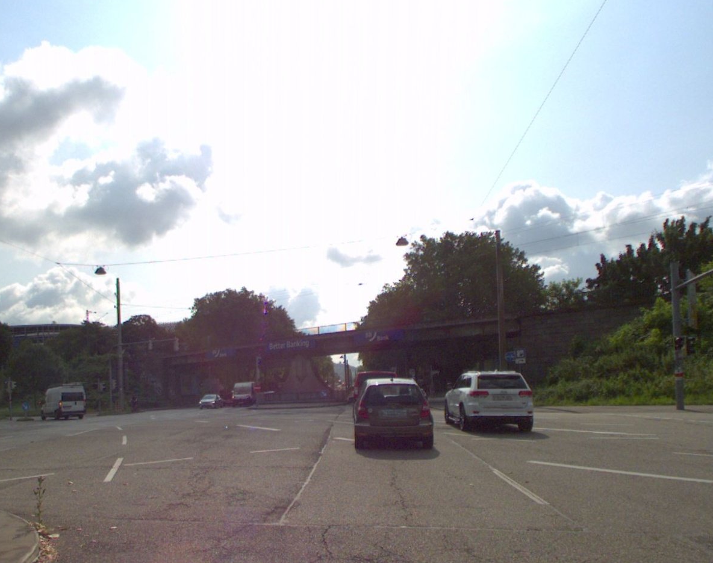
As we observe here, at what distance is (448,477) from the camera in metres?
9.90

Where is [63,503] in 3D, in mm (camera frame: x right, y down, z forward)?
(-4269, 3135, 7522)

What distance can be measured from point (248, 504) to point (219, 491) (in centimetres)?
112

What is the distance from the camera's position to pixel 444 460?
12.0 m

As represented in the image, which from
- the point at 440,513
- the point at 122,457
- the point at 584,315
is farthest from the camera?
the point at 584,315

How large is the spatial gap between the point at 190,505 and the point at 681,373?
1246 inches

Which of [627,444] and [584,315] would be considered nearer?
[627,444]

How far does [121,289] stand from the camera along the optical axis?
55.3m

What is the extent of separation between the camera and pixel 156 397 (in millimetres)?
67915

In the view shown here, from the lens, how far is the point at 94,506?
24.1 ft

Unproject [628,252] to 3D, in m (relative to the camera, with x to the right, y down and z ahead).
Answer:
(26.01, -2.20, 65.07)

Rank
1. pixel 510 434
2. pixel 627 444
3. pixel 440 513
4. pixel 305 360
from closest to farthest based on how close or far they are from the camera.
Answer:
1. pixel 440 513
2. pixel 627 444
3. pixel 510 434
4. pixel 305 360

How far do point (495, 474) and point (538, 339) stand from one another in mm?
36852

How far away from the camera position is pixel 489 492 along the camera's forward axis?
8602 mm

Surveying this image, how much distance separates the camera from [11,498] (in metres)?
7.78

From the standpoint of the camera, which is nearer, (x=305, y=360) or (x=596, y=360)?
(x=596, y=360)

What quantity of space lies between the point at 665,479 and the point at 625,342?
101ft

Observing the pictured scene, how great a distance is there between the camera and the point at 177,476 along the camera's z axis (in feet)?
32.1

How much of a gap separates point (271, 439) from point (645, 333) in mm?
30021

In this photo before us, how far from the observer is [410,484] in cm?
918

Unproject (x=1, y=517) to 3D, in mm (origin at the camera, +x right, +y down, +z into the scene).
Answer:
(-4216, 2708, 5982)

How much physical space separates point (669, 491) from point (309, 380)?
5148 centimetres
